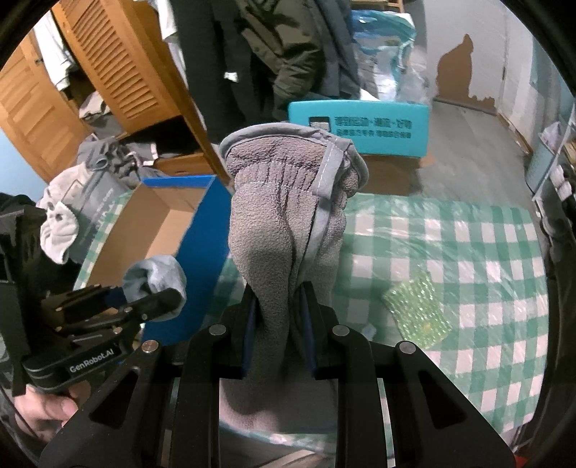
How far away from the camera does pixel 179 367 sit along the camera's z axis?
6.2 cm

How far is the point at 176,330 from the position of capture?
10.55 inches

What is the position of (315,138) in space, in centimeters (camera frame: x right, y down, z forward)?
(1.8, -4.7, 10.4)

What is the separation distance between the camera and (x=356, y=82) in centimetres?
39.9

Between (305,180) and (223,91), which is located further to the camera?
(223,91)

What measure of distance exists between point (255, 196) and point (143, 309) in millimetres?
120

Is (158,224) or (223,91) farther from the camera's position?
(223,91)

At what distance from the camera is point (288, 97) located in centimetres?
44.6

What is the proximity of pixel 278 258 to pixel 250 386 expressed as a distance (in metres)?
0.076

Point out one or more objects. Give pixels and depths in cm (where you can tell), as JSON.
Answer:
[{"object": "wooden louvred cabinet", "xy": [119, 72]}, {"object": "brown-grey fleece glove", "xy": [284, 216], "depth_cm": 10.9}, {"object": "box", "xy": [202, 245], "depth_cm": 30.6}]

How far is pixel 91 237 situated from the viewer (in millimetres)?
561

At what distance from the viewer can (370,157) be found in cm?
51.0

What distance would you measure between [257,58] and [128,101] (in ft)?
1.962

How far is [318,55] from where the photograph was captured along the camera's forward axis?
364 millimetres

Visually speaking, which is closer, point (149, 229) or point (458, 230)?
point (458, 230)

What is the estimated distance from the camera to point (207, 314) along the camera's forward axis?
12.84 inches

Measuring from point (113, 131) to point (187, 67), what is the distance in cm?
75.7

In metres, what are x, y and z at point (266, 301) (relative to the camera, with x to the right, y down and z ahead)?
(-0.006, 0.033, 0.102)
